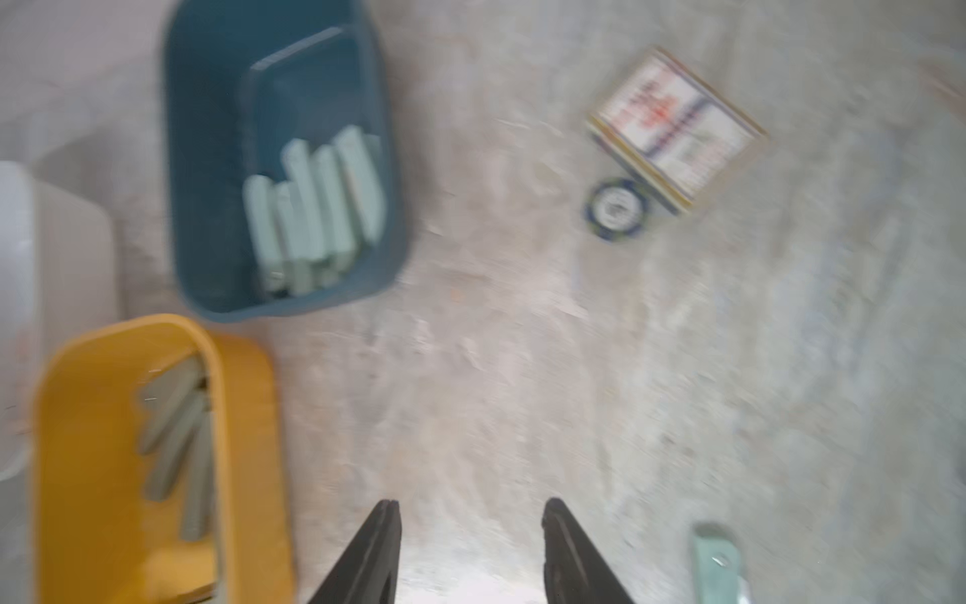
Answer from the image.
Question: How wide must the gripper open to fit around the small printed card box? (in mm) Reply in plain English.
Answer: The span of the small printed card box from edge to edge is 89 millimeters.

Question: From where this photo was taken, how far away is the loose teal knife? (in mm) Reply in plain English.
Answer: In this image, the depth of the loose teal knife is roughly 202 millimeters.

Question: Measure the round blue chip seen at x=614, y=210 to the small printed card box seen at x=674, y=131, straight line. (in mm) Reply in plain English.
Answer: The Euclidean distance from the round blue chip to the small printed card box measures 56 millimeters.

